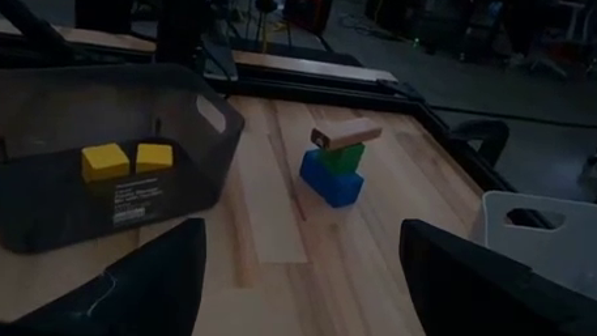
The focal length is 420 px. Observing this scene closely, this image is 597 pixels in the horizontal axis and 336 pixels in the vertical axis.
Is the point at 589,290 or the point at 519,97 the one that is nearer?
the point at 589,290

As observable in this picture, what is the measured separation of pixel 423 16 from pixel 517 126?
1.82 metres

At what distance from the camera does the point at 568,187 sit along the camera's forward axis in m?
2.52

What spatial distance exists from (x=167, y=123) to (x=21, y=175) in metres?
0.14

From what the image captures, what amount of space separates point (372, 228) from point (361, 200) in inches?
1.59

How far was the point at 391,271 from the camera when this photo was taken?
36.2 cm

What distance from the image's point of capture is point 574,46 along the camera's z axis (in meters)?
4.73

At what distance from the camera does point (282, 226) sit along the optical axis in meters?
0.38

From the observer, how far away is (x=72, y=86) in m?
0.36

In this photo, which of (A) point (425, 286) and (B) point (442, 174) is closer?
(A) point (425, 286)

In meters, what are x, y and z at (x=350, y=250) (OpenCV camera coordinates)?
(0.044, 0.071, 0.371)

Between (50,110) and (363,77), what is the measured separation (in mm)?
496

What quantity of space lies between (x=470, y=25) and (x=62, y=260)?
476.4 centimetres

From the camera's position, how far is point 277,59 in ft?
2.31

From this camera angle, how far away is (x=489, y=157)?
0.60 meters

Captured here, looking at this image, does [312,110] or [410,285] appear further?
[312,110]

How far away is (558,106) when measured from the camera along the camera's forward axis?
12.506 ft

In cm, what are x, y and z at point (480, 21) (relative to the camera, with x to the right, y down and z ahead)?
(183.1, -148.6, 440.0)

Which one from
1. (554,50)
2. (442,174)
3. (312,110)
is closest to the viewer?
(442,174)

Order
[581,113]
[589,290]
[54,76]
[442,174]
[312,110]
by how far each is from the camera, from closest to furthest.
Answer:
[54,76], [589,290], [442,174], [312,110], [581,113]

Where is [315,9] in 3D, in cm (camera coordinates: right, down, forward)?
(13.5, -131.4, 351.6)

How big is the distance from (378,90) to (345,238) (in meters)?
0.36

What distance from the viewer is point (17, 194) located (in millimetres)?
258
